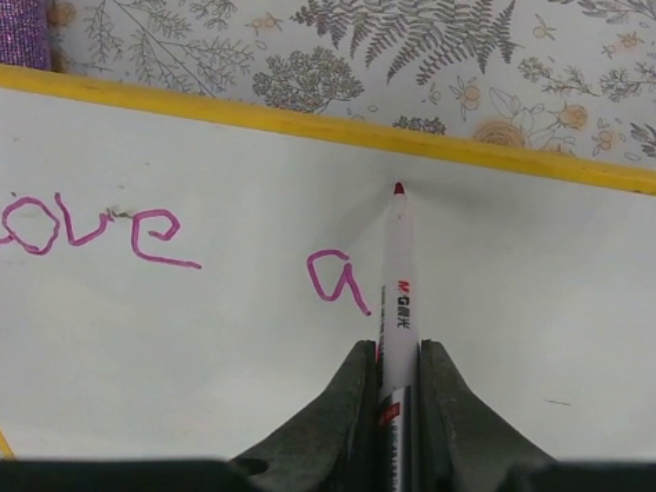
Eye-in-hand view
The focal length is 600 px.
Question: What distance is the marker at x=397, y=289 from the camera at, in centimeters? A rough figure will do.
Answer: 15

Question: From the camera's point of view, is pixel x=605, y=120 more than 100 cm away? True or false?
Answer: false

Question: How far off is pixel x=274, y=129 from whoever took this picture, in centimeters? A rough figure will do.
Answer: 19

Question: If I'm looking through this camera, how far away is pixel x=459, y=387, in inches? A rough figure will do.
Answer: 4

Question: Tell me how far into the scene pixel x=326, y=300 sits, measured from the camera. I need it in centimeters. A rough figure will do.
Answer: 23

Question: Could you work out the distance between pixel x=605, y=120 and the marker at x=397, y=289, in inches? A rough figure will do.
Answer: 13

